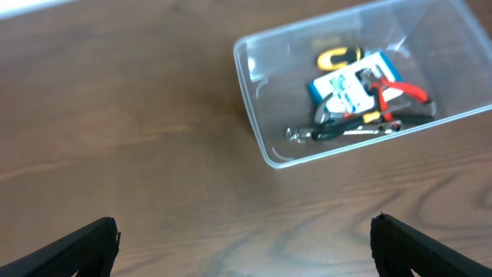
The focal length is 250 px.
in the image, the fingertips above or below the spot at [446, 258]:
above
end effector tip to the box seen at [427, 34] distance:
44.5 cm
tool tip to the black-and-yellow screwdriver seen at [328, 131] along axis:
27.1 cm
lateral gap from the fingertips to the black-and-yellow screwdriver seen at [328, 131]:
right: 12.0 cm
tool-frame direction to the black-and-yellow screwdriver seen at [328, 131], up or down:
down
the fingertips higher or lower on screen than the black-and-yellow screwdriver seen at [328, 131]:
lower
